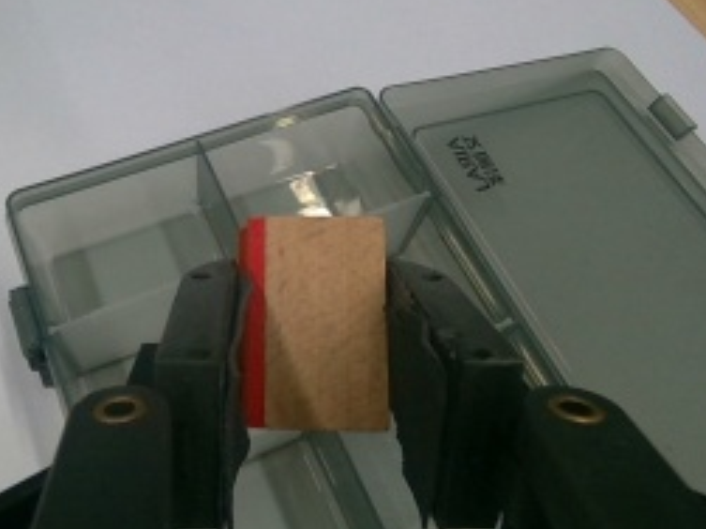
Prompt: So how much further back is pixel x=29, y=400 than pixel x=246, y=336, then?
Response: 10.2 cm

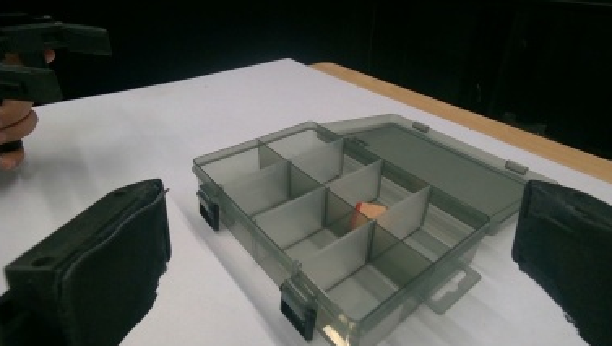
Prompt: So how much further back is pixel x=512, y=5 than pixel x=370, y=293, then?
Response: 72.8 cm

